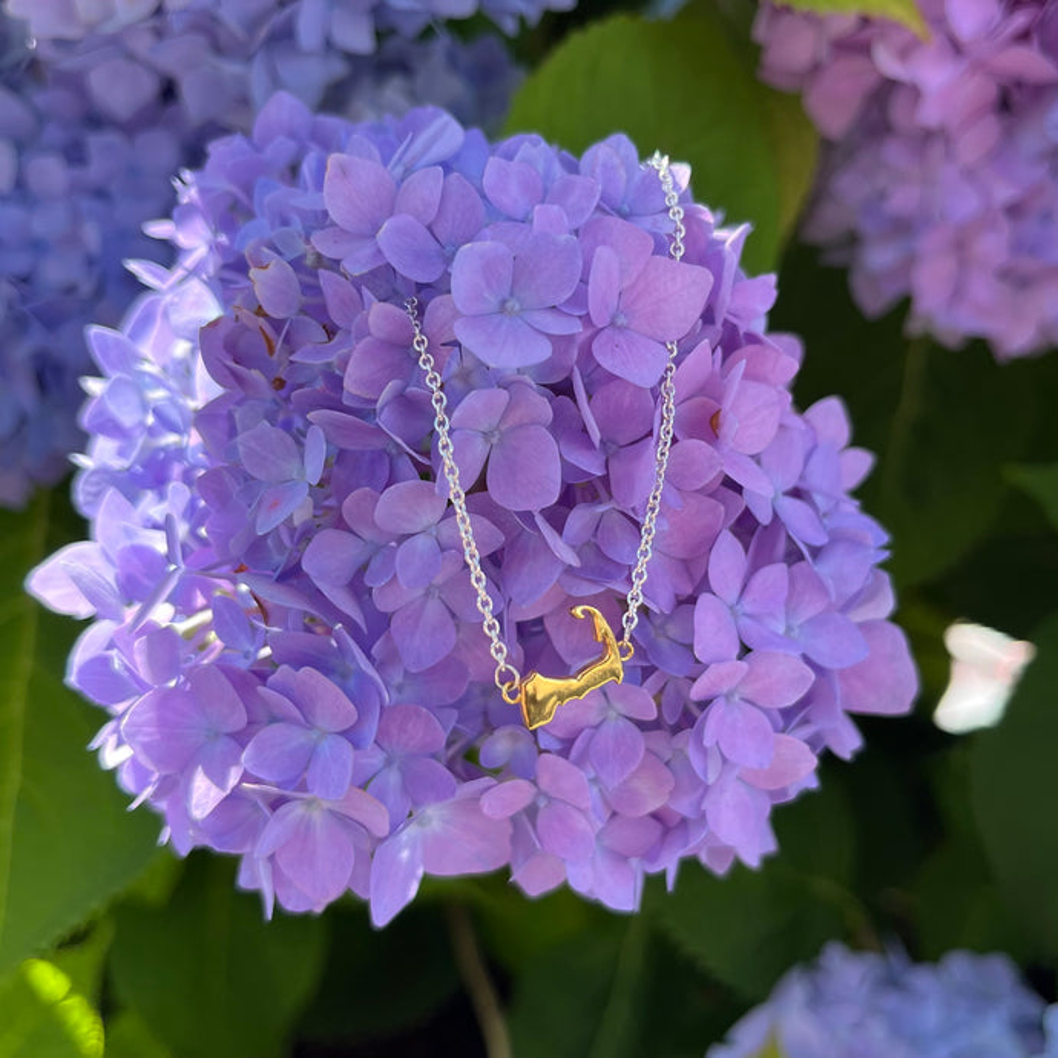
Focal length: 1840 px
<question>Judging by the image, how wide do you think the hydrangea flower cluster at <361, 554> is?
A: 24.6 centimetres
B: 8.8 centimetres
C: 14.7 centimetres</question>
<answer>C: 14.7 centimetres</answer>
<question>Tell me the distance from the viewpoint to the hydrangea flower cluster at <361, 554>.
A: 31.6 centimetres
B: 16.8 centimetres</question>
<answer>A: 31.6 centimetres</answer>
<question>Tell me the distance from the viewpoint to the gold pendant at <572, 686>.
A: 31.6 centimetres
B: 9.0 centimetres
C: 4.8 centimetres
D: 16.8 centimetres</question>
<answer>A: 31.6 centimetres</answer>
<question>Along the viewing direction, how far away is the necklace?
A: 48.4 centimetres
B: 32.2 centimetres</question>
<answer>B: 32.2 centimetres</answer>
<question>Report the longest visible dimension of the gold pendant at <572, 686>.
A: 0.3 centimetres
B: 2.1 centimetres
C: 0.5 centimetres
D: 1.0 centimetres</question>
<answer>B: 2.1 centimetres</answer>
